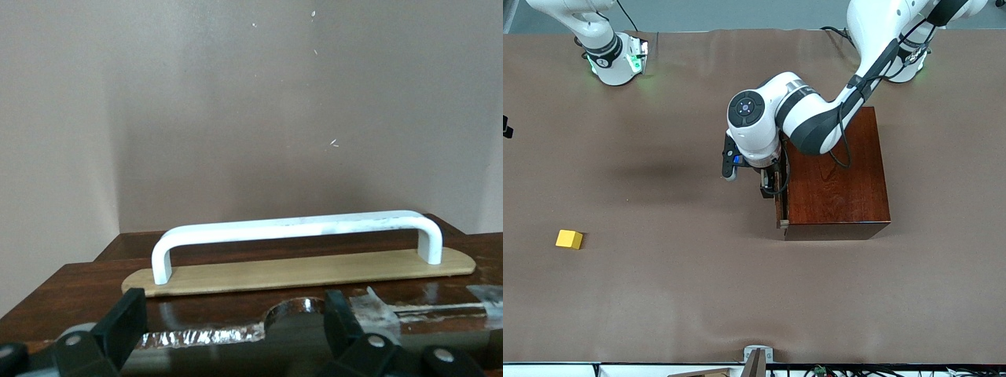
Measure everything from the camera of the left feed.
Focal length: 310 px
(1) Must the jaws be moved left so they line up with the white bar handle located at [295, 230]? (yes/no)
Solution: No.
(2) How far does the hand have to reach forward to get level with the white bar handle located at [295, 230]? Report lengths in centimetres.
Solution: Approximately 0.8 cm.
